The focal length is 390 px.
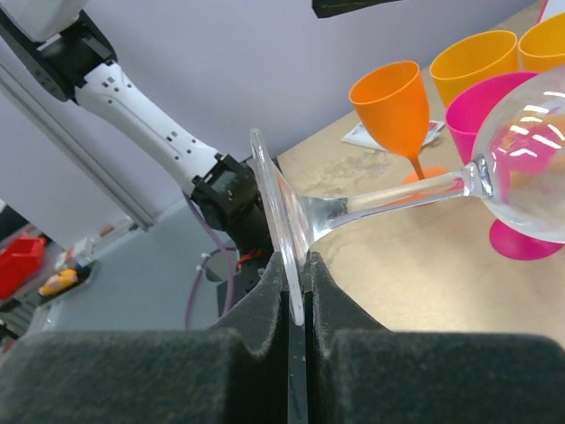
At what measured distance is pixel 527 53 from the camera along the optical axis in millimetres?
362

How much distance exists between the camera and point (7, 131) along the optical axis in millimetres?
836

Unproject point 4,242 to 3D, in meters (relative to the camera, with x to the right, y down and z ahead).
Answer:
(-1.055, 0.116, 1.529)

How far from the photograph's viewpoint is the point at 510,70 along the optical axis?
0.363m

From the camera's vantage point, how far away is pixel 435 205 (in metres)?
0.498

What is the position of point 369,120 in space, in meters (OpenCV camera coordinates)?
(0.100, -0.104, 0.444)

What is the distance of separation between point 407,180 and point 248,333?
0.521 m

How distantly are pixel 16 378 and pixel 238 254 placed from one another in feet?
1.962

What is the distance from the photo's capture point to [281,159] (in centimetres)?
81.2

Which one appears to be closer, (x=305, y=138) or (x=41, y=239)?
(x=305, y=138)

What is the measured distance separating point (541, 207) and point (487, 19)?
81.7 centimetres

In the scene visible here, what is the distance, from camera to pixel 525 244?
1.284ft

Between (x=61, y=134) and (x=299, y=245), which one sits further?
(x=61, y=134)

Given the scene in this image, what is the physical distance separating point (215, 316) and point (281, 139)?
0.437 meters

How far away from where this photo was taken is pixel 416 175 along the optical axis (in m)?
0.551

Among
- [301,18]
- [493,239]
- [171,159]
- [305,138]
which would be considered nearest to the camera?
[493,239]

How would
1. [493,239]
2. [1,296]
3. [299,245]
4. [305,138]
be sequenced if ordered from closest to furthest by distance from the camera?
1. [299,245]
2. [493,239]
3. [305,138]
4. [1,296]

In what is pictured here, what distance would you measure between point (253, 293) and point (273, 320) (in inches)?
0.77

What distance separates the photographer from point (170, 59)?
0.739 metres

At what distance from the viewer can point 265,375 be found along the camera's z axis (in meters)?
0.049

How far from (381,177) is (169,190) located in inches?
19.42

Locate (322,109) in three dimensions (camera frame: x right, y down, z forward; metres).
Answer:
(0.086, -0.217, 0.833)

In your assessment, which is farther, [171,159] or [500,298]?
[171,159]
